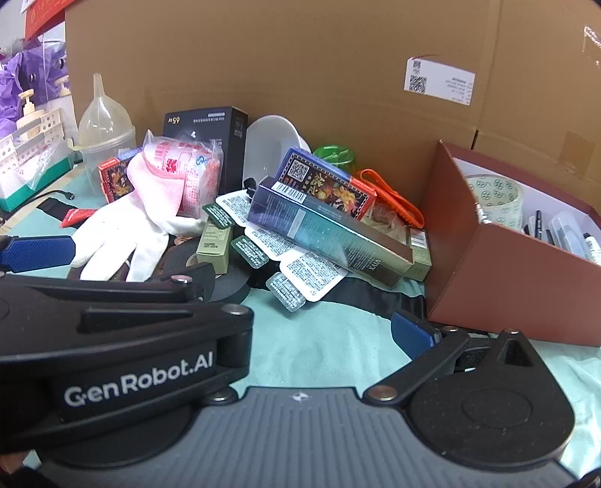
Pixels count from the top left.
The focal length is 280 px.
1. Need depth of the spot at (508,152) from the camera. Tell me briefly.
The spot at (508,152) appears at a camera distance of 263 millimeters.
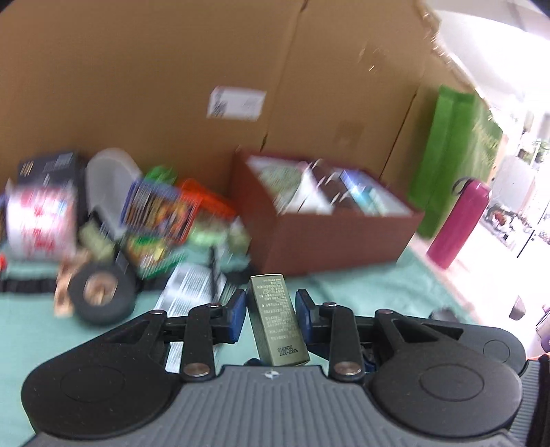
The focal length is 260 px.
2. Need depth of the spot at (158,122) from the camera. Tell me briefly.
The spot at (158,122) appears at a camera distance of 306 millimeters.
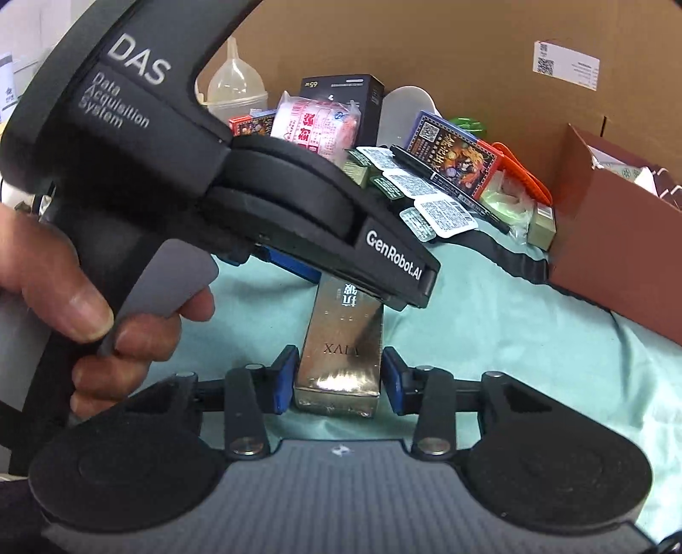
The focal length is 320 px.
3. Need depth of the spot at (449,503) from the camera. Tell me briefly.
The spot at (449,503) appears at a camera distance of 40 millimeters.
